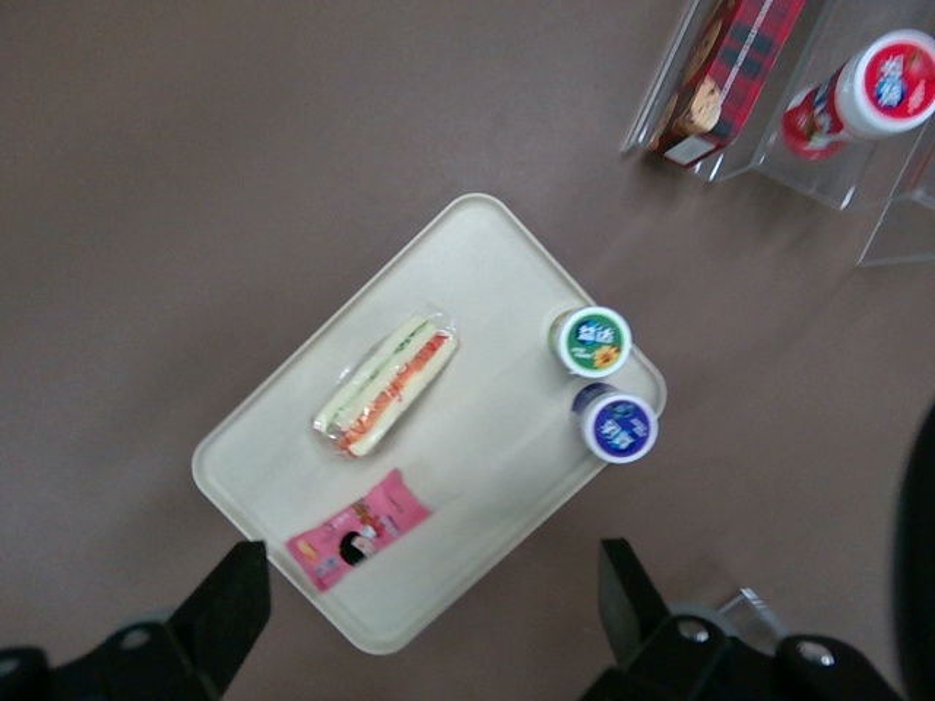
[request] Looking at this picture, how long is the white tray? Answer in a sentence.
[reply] I'd guess 37.7 cm.
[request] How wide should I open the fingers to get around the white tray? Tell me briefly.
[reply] The white tray: about 26.8 cm.
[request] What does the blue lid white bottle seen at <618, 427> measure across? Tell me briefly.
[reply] Somewhere near 5.2 cm.
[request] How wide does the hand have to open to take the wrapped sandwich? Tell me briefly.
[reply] Looks like 5.1 cm.
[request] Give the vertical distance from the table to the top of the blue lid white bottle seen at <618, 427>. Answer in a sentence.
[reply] Its top is 8.6 cm up.
